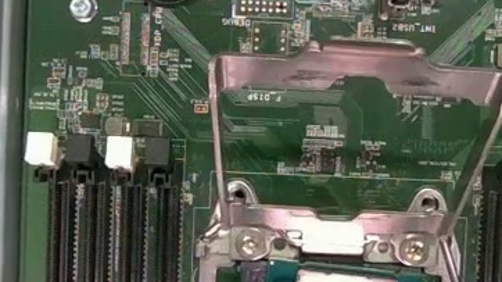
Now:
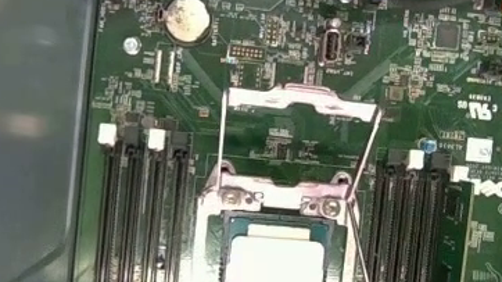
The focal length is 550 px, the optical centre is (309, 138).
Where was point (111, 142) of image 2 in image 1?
[48, 161]
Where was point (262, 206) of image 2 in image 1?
[302, 252]
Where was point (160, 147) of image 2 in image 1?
[126, 165]
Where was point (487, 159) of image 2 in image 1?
out of view
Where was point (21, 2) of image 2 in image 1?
out of view
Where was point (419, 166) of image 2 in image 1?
out of view
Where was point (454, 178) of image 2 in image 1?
out of view
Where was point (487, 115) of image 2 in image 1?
out of view
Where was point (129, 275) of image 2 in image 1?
out of view
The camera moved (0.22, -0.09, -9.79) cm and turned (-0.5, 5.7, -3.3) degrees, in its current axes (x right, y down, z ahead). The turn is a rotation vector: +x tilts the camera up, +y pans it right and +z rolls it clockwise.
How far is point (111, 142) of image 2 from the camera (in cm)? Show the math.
In image 1: (48, 161)
Lens distortion: small
With the camera's turn undone = (48, 161) rotated by (0.5, -5.7, 3.3) degrees = (-23, 140)
Parallax in x = -23 - 111 = -134 px
Pixels from centre = -23 - 309 = -332 px
Depth = (focal length · move right - pixels from centre · move ahead) / parallax = (550 · 0.22 - (-332) · (-9.79)) / (-134) = (121 - 3250.28) / (-134) = -3129.28 / (-134) = 23.4 cm
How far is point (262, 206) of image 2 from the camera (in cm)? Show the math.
In image 1: (302, 252)
Lens distortion: small
With the camera's turn undone = (302, 252) rotated by (0.5, -5.7, 3.3) degrees = (241, 246)
Parallax in y = 246 - 206 = 40 px
Pixels from centre = 246 - 138 = 108 px
Depth = (focal length · move down - pixels from centre · move ahead) / parallax = (550 · (-0.09) - 108 · (-9.79)) / 40 = (-49.5 - (-1057.32)) / 40 = 1007.82 / 40 = 25.2 cm
